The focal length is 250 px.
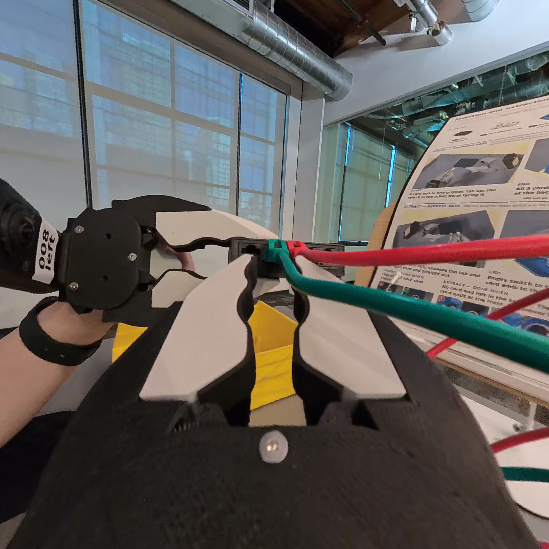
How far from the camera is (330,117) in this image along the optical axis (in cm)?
324.6

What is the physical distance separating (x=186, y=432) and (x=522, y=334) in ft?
0.23

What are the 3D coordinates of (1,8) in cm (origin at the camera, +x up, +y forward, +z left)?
(191.8, 179.8, 196.0)

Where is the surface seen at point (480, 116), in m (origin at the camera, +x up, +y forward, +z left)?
(0.276, 0.430, -0.359)

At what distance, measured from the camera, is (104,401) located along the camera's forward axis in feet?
0.21

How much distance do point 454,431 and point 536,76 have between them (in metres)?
4.75

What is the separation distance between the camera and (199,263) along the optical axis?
3.00m

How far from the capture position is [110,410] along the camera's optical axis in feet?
0.20

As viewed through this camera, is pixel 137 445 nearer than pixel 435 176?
Yes

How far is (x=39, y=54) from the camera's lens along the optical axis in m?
1.95

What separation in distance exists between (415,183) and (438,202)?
62 mm

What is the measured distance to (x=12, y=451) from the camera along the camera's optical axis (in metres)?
0.29

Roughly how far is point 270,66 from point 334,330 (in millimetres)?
3969

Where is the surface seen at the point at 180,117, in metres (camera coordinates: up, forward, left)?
(1.679, 2.650, 0.994)

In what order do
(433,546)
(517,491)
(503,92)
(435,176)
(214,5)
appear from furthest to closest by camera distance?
(503,92)
(214,5)
(435,176)
(517,491)
(433,546)

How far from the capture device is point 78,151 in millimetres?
2201

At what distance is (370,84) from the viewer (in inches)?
109.80

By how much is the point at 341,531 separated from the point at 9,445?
0.44m

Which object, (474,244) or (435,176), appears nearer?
(474,244)

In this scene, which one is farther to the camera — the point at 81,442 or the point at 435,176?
the point at 435,176

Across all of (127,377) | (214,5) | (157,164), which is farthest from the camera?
(157,164)

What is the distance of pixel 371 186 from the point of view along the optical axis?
4.95 m

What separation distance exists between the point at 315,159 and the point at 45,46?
8.977 feet
